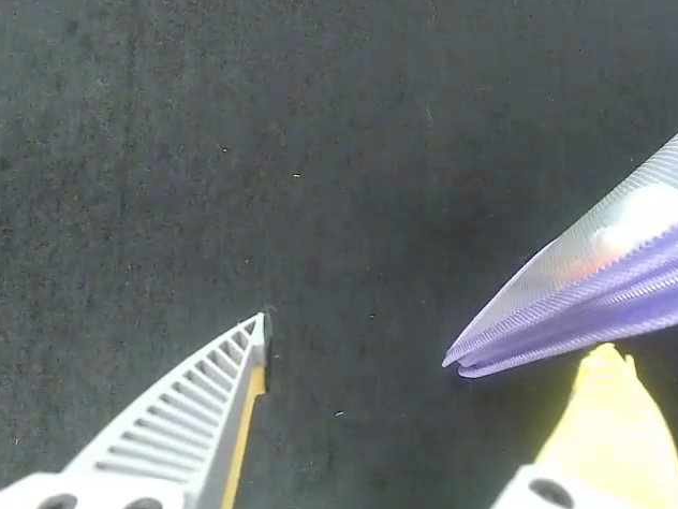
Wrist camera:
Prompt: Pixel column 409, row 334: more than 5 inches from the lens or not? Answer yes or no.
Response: Yes

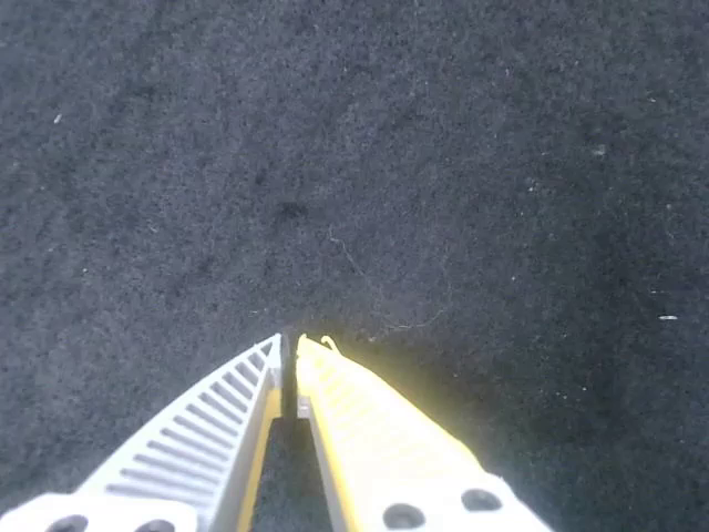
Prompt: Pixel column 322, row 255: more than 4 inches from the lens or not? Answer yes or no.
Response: Yes

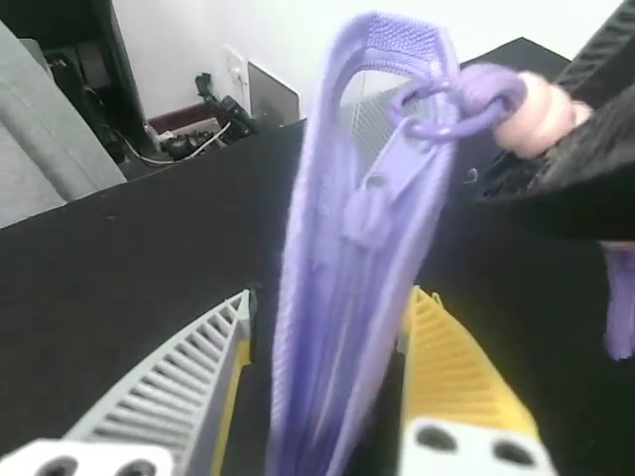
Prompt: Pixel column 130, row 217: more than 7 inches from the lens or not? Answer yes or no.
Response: Yes

